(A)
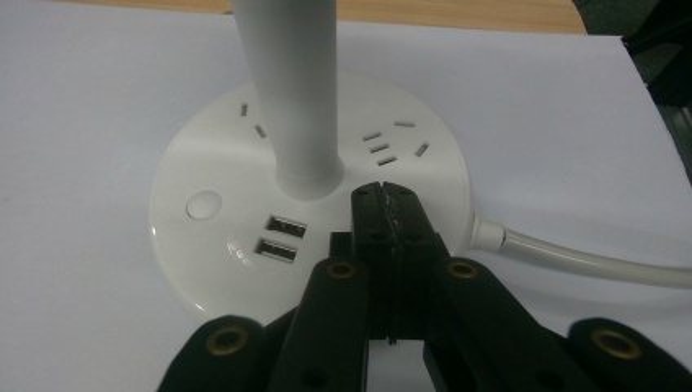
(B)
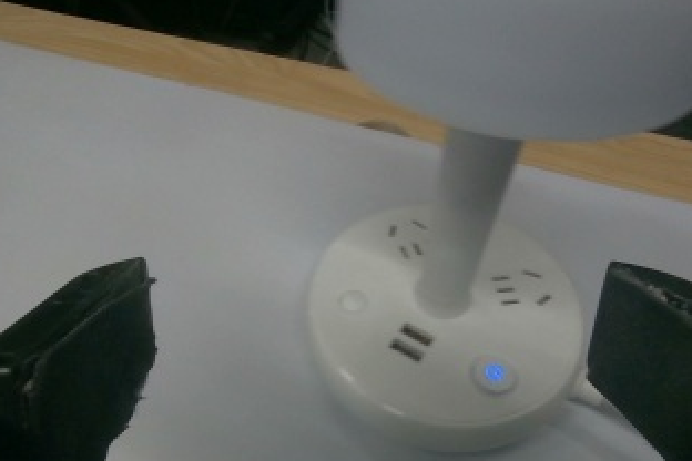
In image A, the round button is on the left.
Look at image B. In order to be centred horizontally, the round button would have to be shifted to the left.
